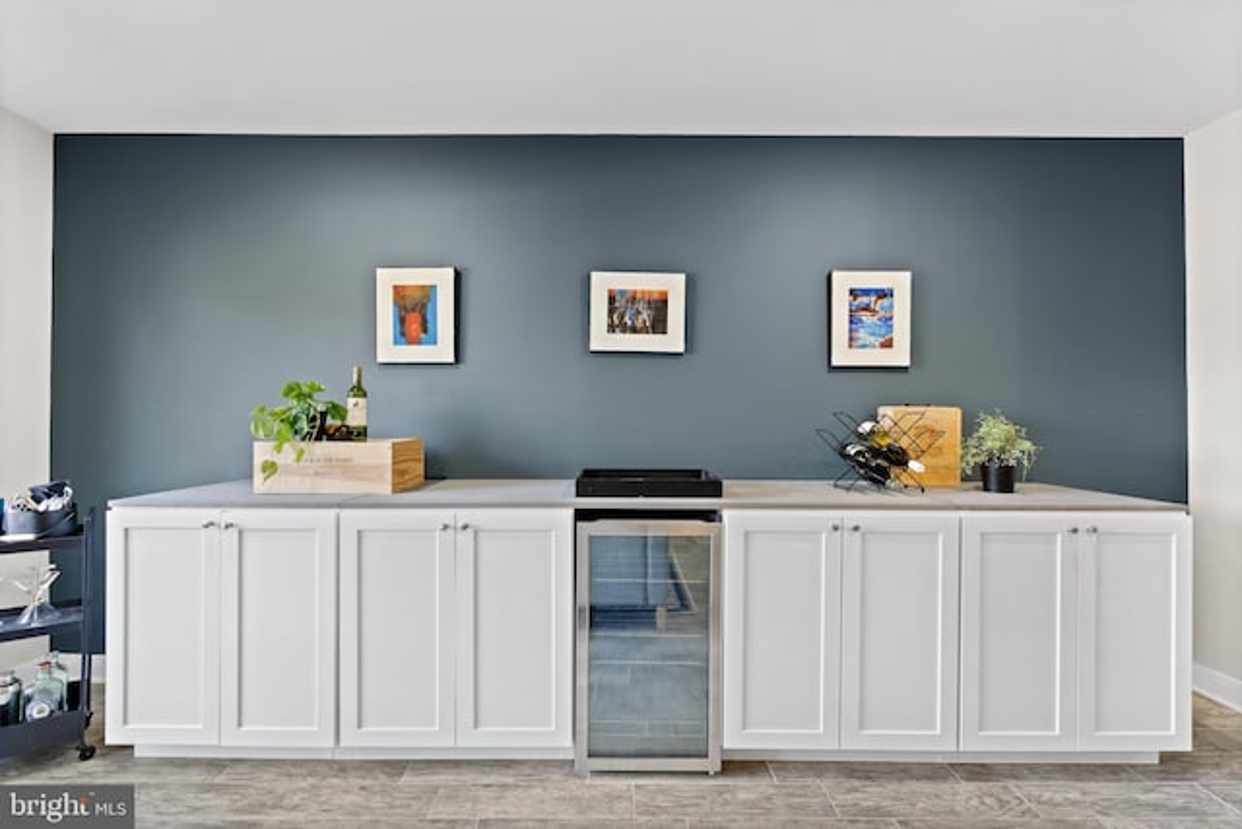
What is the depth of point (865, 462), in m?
2.73
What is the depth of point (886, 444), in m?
2.72
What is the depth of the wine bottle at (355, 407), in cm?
276.0
